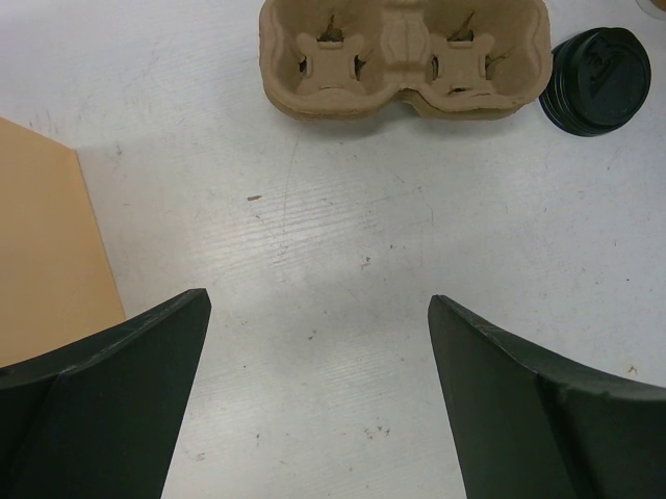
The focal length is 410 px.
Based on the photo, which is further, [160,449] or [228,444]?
[228,444]

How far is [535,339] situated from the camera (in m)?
0.367

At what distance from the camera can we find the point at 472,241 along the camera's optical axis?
1.199ft

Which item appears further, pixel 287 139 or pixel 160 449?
pixel 287 139

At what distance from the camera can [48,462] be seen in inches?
2.68

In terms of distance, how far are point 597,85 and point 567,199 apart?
0.098 metres

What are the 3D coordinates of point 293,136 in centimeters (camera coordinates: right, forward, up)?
(-3.2, 36.0, 10.3)

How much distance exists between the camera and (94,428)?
8.0 centimetres

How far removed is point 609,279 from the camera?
37.0 centimetres

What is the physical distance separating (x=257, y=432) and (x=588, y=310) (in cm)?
31.7

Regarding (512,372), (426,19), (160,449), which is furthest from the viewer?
(426,19)

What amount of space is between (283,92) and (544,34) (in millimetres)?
198

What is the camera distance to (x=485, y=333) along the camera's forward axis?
0.338ft

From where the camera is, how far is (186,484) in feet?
1.165

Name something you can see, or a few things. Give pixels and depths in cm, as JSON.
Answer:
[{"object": "paper bag", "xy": [42, 239], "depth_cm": 27.3}, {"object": "worktop", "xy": [344, 230], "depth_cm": 36.1}, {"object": "black lid", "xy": [597, 68], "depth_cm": 34.6}, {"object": "pulp carrier", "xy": [344, 103], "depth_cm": 29.4}]

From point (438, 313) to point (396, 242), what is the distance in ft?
0.751

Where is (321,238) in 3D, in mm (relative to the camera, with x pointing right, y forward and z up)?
(-9, 361, 14)

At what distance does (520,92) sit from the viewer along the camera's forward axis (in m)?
0.304
